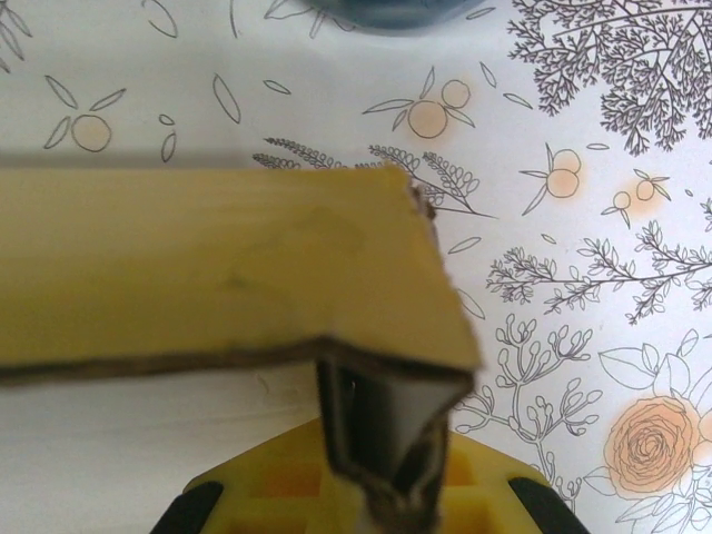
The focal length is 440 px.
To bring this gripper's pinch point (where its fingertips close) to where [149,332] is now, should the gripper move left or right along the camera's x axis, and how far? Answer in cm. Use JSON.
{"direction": "left", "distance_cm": 5.6}

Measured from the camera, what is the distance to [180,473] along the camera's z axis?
0.127m

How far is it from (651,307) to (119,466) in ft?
0.580

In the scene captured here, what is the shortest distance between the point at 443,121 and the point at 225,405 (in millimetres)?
104

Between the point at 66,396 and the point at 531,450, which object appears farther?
the point at 531,450

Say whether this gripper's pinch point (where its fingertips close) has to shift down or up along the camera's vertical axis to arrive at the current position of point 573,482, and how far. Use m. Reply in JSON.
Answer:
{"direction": "down", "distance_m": 0.041}

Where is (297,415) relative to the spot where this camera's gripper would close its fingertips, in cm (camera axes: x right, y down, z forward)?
(-2.0, 0.9, 3.8)

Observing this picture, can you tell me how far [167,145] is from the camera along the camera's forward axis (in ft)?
0.372

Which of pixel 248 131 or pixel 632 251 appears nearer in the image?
pixel 248 131

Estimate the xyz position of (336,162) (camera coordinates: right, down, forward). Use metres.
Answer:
(-0.006, -0.029, 0.122)

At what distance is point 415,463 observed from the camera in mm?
71

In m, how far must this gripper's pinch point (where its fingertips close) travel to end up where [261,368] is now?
0.044

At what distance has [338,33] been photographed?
0.383 ft

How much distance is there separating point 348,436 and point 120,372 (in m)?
0.077

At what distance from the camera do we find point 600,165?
0.137 m

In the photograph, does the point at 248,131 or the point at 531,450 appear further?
the point at 531,450

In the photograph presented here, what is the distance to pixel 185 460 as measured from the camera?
12.7cm

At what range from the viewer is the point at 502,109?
0.128 m

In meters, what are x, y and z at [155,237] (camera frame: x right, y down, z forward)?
(-0.058, -0.008, 0.123)

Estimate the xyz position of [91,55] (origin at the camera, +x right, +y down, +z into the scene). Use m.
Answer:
(-0.067, -0.053, 0.107)

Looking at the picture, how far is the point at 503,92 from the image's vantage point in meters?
0.127

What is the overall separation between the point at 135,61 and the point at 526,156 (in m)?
0.112

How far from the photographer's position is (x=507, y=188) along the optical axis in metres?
0.132

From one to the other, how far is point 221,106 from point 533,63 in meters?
0.091

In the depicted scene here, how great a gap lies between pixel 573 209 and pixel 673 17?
0.066 meters
